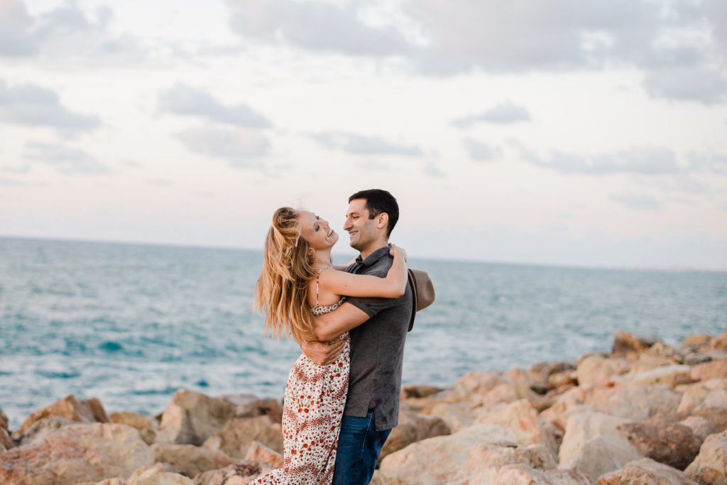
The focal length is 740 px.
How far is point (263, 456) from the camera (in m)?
5.910
